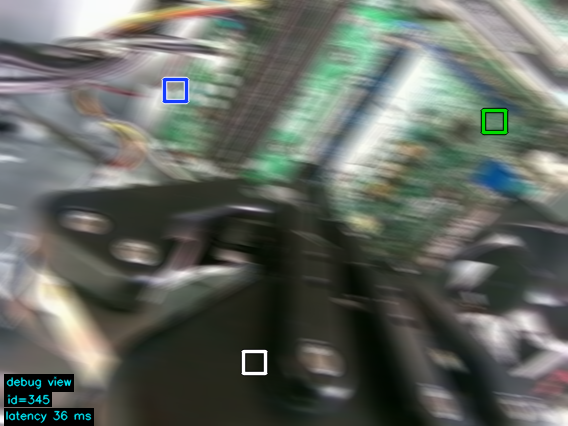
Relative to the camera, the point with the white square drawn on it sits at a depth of 0.07 m.
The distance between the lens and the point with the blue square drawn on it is 0.24 m.
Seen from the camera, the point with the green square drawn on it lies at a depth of 0.25 m.
